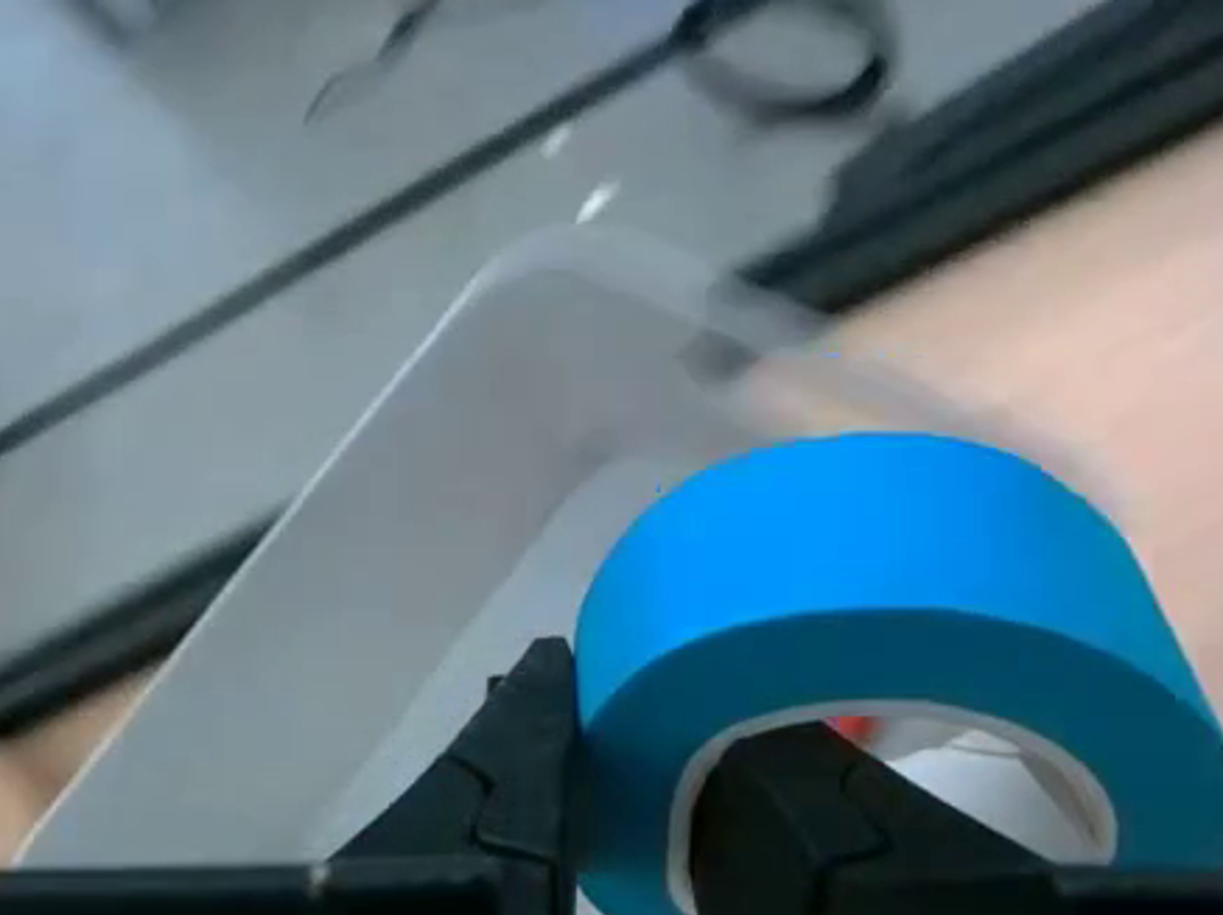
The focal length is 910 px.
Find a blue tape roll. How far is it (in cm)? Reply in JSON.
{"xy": [891, 616], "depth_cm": 6.9}
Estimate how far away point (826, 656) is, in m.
0.073
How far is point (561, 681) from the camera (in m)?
0.093
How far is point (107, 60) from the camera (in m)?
2.262
